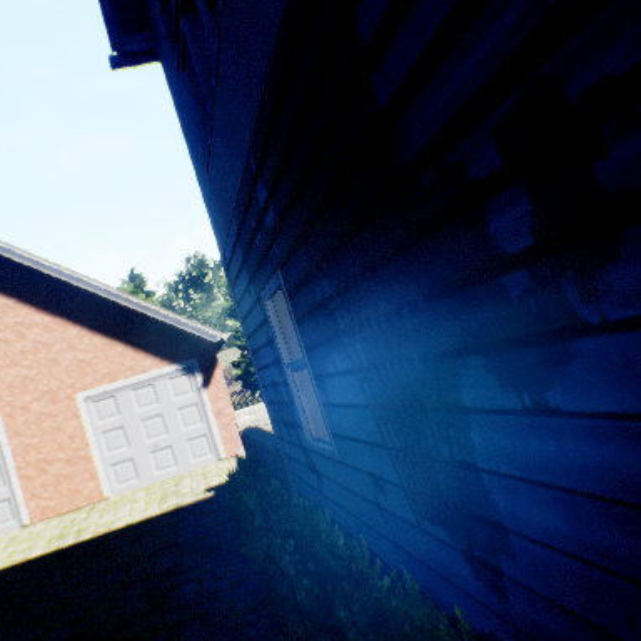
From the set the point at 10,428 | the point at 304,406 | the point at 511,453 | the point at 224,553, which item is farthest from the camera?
the point at 10,428

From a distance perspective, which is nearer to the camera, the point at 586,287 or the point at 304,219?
the point at 586,287

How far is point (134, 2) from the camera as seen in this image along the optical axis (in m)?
7.36

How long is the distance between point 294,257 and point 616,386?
2.68 m

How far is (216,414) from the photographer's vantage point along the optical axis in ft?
49.6

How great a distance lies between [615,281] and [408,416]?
56.8 inches

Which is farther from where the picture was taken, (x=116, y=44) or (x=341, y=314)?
(x=116, y=44)

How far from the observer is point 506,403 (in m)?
1.87

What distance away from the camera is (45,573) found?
9237 millimetres

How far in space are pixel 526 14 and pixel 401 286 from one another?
114cm

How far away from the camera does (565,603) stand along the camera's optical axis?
187cm

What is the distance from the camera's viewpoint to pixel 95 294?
1476cm

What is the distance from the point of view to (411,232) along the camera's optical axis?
2.15 meters

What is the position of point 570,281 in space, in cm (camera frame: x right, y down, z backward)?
(63, -10, -145)

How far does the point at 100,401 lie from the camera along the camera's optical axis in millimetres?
14421

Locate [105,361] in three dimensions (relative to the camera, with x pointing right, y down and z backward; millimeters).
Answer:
(-6105, 1188, -14560)

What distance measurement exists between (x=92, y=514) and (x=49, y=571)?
366 centimetres

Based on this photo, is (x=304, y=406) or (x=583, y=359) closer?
(x=583, y=359)

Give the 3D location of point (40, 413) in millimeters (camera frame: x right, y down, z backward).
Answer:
(-7720, 2577, -13929)

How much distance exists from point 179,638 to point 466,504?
4.25 metres

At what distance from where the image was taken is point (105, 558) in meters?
9.09

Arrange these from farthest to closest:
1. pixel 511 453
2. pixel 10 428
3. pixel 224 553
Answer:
1. pixel 10 428
2. pixel 224 553
3. pixel 511 453

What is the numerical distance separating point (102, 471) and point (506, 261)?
48.4 feet
